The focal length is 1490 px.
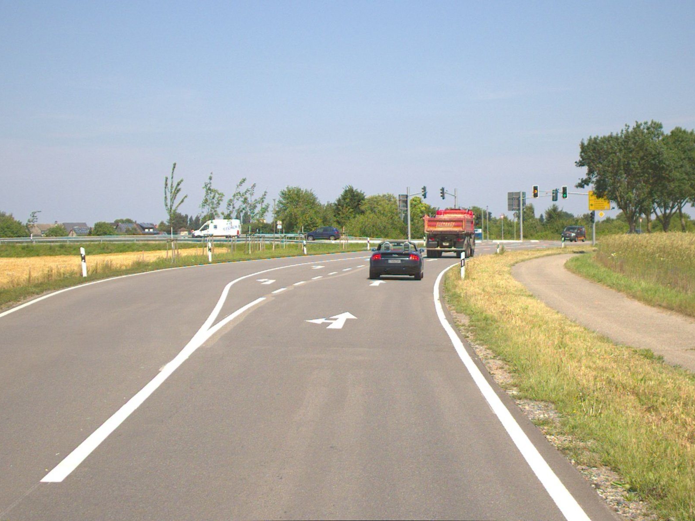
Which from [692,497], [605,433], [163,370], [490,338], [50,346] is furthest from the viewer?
[490,338]

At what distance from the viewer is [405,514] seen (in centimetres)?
799

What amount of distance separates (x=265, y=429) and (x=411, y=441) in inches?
45.0

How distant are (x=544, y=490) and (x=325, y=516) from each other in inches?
61.3

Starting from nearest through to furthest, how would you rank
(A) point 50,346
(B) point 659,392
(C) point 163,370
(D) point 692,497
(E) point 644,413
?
(D) point 692,497, (E) point 644,413, (B) point 659,392, (C) point 163,370, (A) point 50,346

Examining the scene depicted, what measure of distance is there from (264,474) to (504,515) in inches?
71.7

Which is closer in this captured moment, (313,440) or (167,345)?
(313,440)

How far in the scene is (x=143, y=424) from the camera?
11547 millimetres

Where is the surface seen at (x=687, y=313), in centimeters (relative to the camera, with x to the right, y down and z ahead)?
(702, 108, 3064)

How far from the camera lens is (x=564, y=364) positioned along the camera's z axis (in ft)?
54.4

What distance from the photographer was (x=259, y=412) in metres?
12.4

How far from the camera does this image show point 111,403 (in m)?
12.9

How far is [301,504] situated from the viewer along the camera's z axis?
824cm

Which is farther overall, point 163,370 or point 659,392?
point 163,370

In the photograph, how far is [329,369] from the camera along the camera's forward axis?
54.2ft

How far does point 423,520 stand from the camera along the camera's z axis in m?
7.78

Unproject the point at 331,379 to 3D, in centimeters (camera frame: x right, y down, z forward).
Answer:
(-16, 122, 1530)

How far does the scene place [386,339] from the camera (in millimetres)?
21176

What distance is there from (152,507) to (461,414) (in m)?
4.83

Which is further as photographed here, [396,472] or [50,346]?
[50,346]

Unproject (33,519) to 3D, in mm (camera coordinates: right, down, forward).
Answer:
(-1644, 1344, 7813)

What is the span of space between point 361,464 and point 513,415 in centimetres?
296

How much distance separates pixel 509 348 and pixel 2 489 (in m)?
11.8
